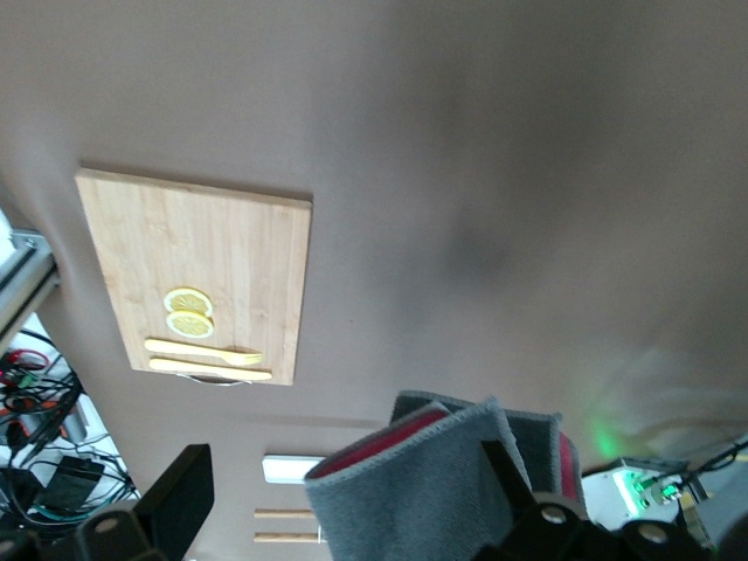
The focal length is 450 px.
Along the line the hand is pointing, how far ahead of the fingertips does the wooden board at (235,246) lie?

It's 35.8cm.

The wooden board at (235,246) is on the left or the right of the end effector?

Looks like left.

up or down in the cam view to aim at the wooden board at (235,246)

Up.

